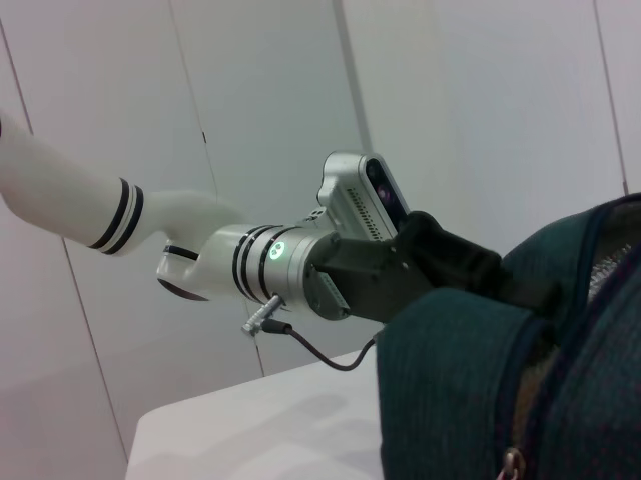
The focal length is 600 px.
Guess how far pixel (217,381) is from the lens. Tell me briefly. Relative to the camera, pixel (217,381) sits at a depth of 61.4 in.
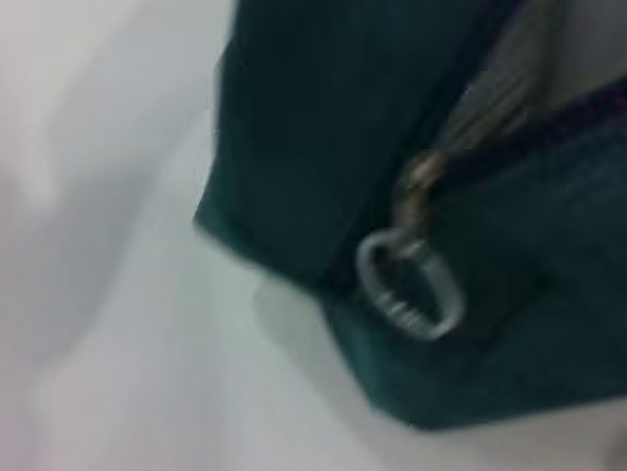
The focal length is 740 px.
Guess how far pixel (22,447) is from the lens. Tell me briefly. Relative to the camera, pixel (22,447) sits at a depth of 11.9 in.
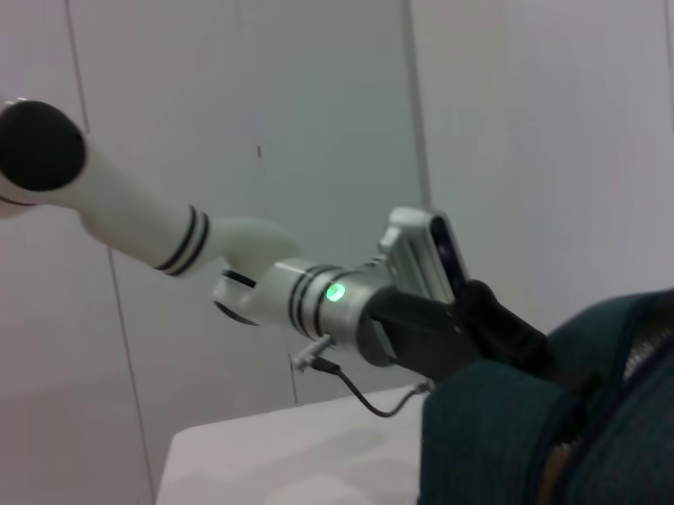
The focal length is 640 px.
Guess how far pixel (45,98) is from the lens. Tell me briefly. Relative to the camera, pixel (45,98) sits at a depth of 60.6 in.
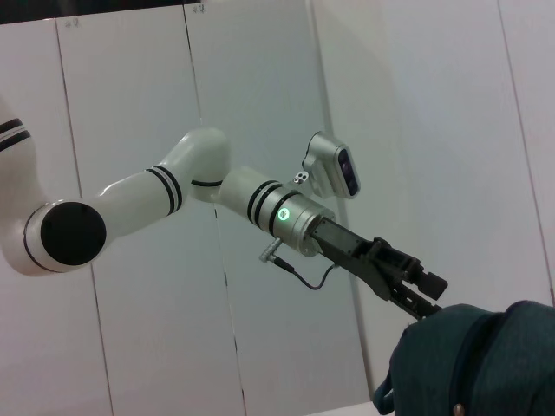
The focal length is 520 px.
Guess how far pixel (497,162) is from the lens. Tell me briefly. Relative to the camera, pixel (497,162) sits at a depth of 32.5 in.
